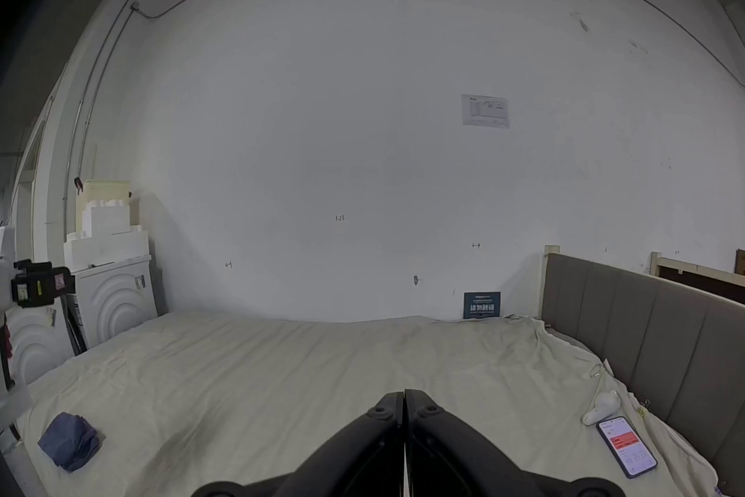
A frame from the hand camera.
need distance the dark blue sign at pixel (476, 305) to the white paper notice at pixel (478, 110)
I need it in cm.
Around 91 cm
